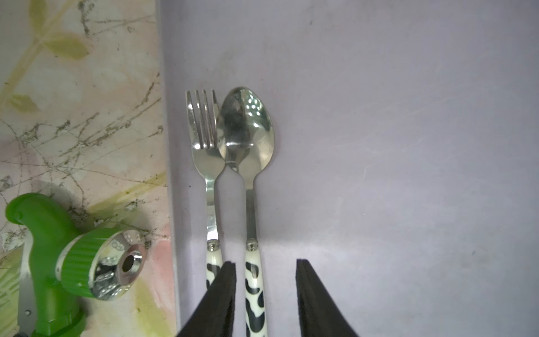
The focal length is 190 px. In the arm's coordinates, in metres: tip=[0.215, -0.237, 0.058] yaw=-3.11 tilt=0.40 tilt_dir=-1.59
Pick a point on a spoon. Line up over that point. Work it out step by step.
Spoon: at (246, 137)
Going straight down, the gripper lands at: (265, 232)
Gap right in the image ≈ -0.013 m
Gap up in the image ≈ 0.064 m
Image right, in the arm's axes = (cos(yaw), sin(yaw)) = (cos(-3.11), sin(-3.11)) = (-1.000, -0.032)
Image up, in the arm's axes = (-sin(yaw), cos(yaw)) = (0.032, -1.000)
Move = gap right · image right + gap up · image up = -0.013 · (-1.000, -0.032) + 0.064 · (0.032, -1.000) = (0.015, -0.064) m
New position = tip + move = (0.215, -0.237) + (0.015, -0.064) = (0.230, -0.301) m
Distance to move = √(0.015² + (-0.064)²) = 0.066 m
Already lined up (within 0.02 m)? 0.066 ≥ 0.02, so no
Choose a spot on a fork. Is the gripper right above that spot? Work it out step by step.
Fork: at (208, 160)
Going straight down, the gripper lands at: (265, 232)
Gap right in the image ≈ -0.040 m
Gap up in the image ≈ 0.050 m
Image right, in the arm's axes = (cos(yaw), sin(yaw)) = (cos(-3.11), sin(-3.11)) = (-1.000, -0.032)
Image up, in the arm's axes = (-sin(yaw), cos(yaw)) = (0.032, -1.000)
Move = gap right · image right + gap up · image up = -0.040 · (-1.000, -0.032) + 0.050 · (0.032, -1.000) = (0.042, -0.049) m
New position = tip + move = (0.215, -0.237) + (0.042, -0.049) = (0.257, -0.286) m
Distance to move = √(0.042² + (-0.049)²) = 0.065 m
Lined up (within 0.02 m)? 0.065 ≥ 0.02, so no
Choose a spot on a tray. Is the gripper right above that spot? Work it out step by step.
Tray: at (397, 89)
Going straight down, the gripper lands at: (265, 232)
Gap right in the image ≈ 0.091 m
Gap up in the image ≈ 0.096 m
Image right, in the arm's axes = (cos(yaw), sin(yaw)) = (cos(-3.11), sin(-3.11)) = (-1.000, -0.032)
Image up, in the arm's axes = (-sin(yaw), cos(yaw)) = (0.032, -1.000)
Move = gap right · image right + gap up · image up = 0.091 · (-1.000, -0.032) + 0.096 · (0.032, -1.000) = (-0.088, -0.099) m
New position = tip + move = (0.215, -0.237) + (-0.088, -0.099) = (0.127, -0.336) m
Distance to move = √((-0.088)² + (-0.099)²) = 0.132 m
Lined up (within 0.02 m)? 0.132 ≥ 0.02, so no
